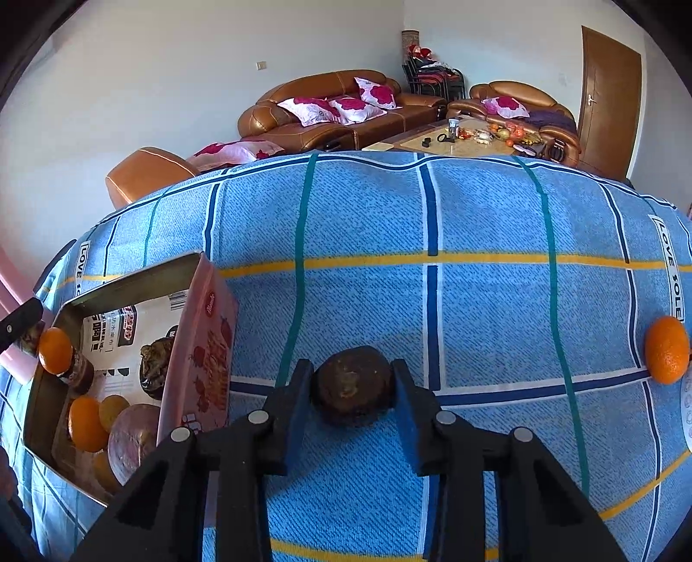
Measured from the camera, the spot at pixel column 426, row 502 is 8.3cm away.
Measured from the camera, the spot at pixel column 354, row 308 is 15.1cm away.
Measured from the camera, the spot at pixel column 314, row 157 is 16.8cm away.
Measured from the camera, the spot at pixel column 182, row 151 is 159.7cm away.
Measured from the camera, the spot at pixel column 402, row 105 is 229.2cm away.
